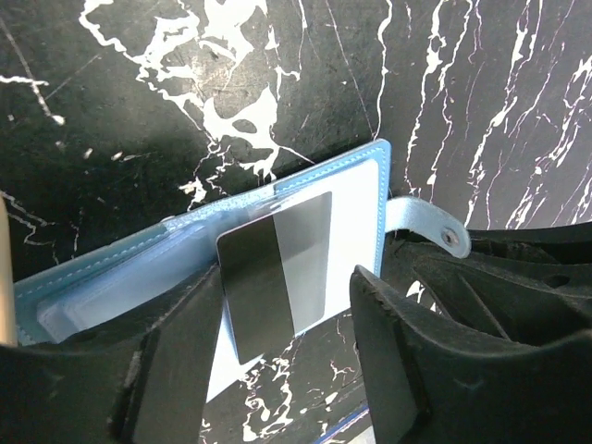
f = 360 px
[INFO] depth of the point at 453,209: 0.240 m
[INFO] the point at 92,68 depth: 0.095 m
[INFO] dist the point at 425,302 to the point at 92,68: 0.279 m
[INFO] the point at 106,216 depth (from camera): 0.117 m
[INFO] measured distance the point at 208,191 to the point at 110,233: 0.036 m
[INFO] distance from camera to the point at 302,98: 0.134 m
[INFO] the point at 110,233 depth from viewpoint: 0.121 m
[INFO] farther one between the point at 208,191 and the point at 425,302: the point at 425,302
